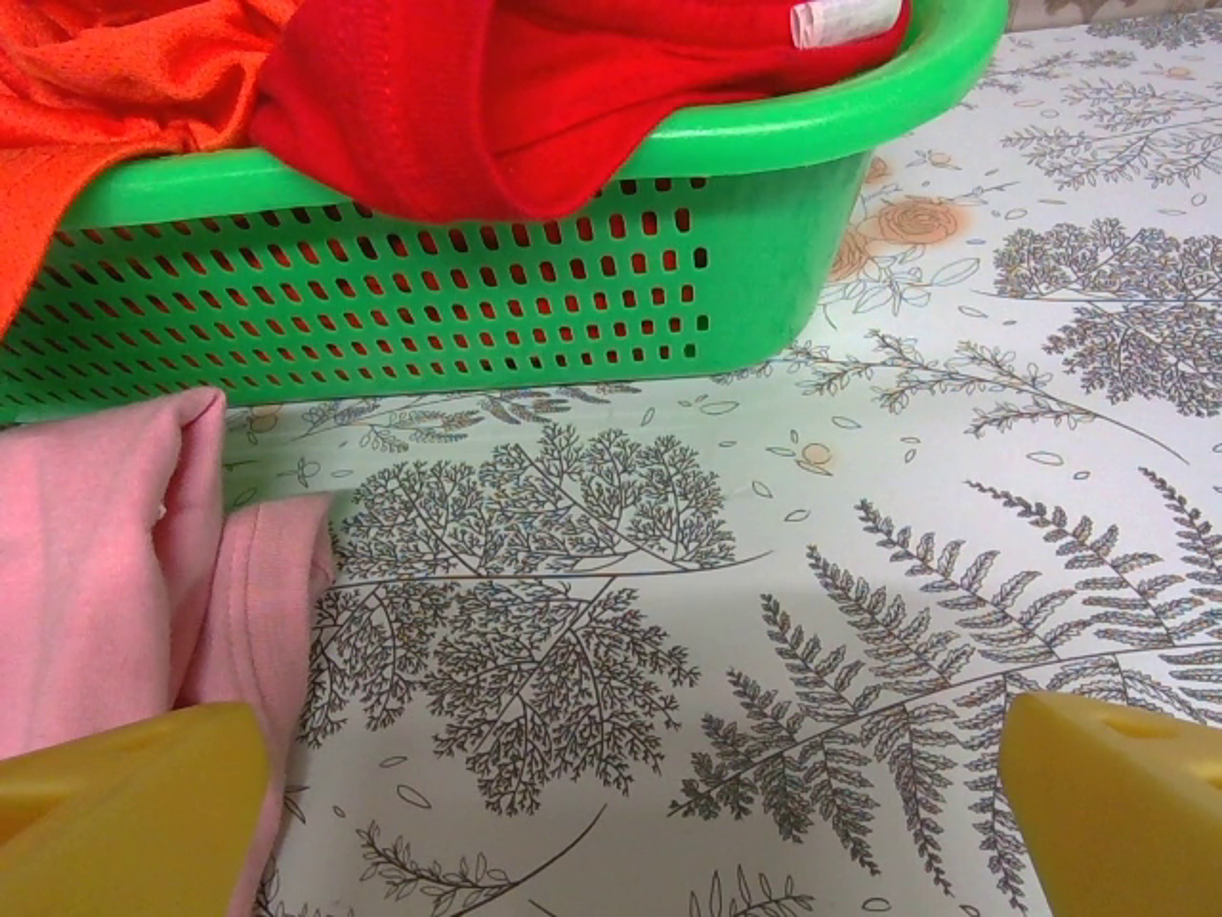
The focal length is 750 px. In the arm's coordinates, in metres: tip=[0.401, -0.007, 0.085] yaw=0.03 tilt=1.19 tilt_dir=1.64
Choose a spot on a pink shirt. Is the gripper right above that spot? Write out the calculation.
Pink shirt: pixel (115, 574)
Going straight down, the gripper lands at: (669, 870)
Offset right in the picture ~ -0.106 m
Offset up in the picture ~ 0.045 m
Picture right, in the arm's axes = (cos(yaw), sin(yaw)) = (cos(0.03), sin(0.03)) = (1.000, 0.030)
Picture up, in the arm's axes = (-sin(yaw), cos(yaw)) = (-0.030, 1.000)
Move = offset right * picture right + offset up * picture up = -0.106 * (1.000, 0.030) + 0.045 * (-0.030, 1.000) = (-0.107, 0.042) m
Target = tip + move = (0.401, -0.007) + (-0.107, 0.042) = (0.294, 0.035) m
Distance to move = sqrt((-0.107)**2 + 0.042**2) = 0.115 m
Lined up (within 0.02 m)? 0.115 >= 0.02, so no
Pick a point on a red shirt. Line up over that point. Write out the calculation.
Red shirt: pixel (554, 96)
Going straight down, the gripper lands at: (669, 870)
Offset right in the picture ~ -0.006 m
Offset up in the picture ~ 0.090 m
Picture right, in the arm's axes = (cos(yaw), sin(yaw)) = (cos(0.03), sin(0.03)) = (1.000, 0.030)
Picture up, in the arm's axes = (-sin(yaw), cos(yaw)) = (-0.030, 1.000)
Move = offset right * picture right + offset up * picture up = -0.006 * (1.000, 0.030) + 0.090 * (-0.030, 1.000) = (-0.009, 0.090) m
Target = tip + move = (0.401, -0.007) + (-0.009, 0.090) = (0.392, 0.083) m
Distance to move = sqrt((-0.009)**2 + 0.090**2) = 0.090 m
Lined up to begin with (within 0.02 m)? 0.090 >= 0.02, so no
